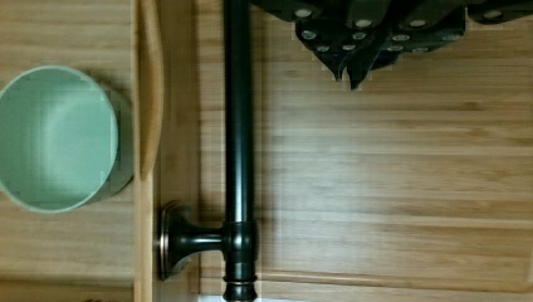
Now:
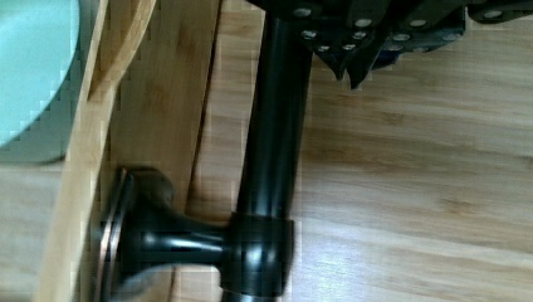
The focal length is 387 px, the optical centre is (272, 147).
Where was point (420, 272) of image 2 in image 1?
[302, 231]
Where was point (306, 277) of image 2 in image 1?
hidden
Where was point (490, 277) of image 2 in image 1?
[342, 229]
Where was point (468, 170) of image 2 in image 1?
[324, 166]
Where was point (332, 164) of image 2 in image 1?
hidden
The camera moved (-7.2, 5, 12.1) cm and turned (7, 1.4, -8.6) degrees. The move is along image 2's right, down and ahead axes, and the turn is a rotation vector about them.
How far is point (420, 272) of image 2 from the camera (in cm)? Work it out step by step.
Same point in image 1: (302, 231)
Lens distortion: small
Without the rotation = (302, 231) rotated by (-7, -1.4, 8.6) degrees = (276, 285)
Disparity in x = 276 - 420 = -144 px
Pixels from centre = 276 - 272 = 4 px
Depth = (focal length * move right - pixels from centre * move ahead) / disparity = (387 * (-7.2) - 4 * 12.1) / (-144) = (-2786.4 - 48.4) / (-144) = -2834.8 / (-144) = 19.7 cm
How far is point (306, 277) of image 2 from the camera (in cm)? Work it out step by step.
Same point in image 1: hidden, so can't triangulate
Estimated depth: about 20.5 cm
